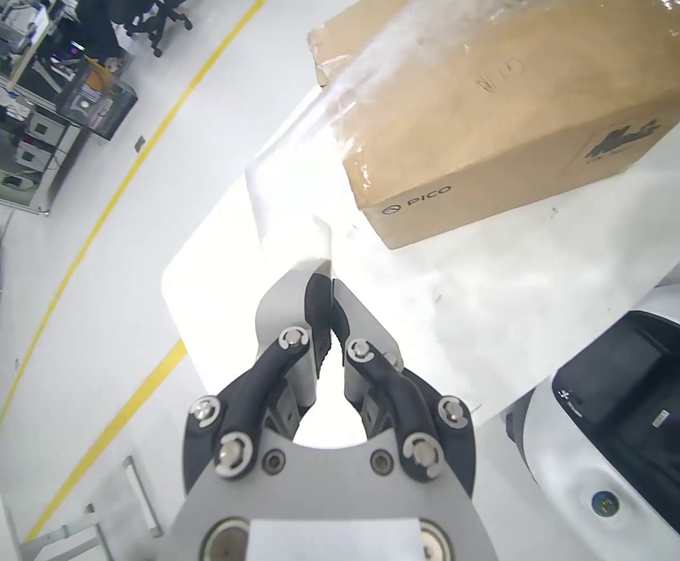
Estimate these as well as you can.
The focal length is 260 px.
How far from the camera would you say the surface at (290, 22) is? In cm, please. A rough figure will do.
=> Around 143 cm.
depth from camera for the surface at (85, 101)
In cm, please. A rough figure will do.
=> It's 187 cm away.
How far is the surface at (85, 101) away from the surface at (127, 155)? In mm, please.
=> It's about 600 mm.
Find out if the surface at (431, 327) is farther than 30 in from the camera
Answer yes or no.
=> No
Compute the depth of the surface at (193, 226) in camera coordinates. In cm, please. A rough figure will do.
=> Roughly 149 cm.
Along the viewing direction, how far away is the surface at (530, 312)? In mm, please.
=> The surface at (530, 312) sits about 302 mm away.
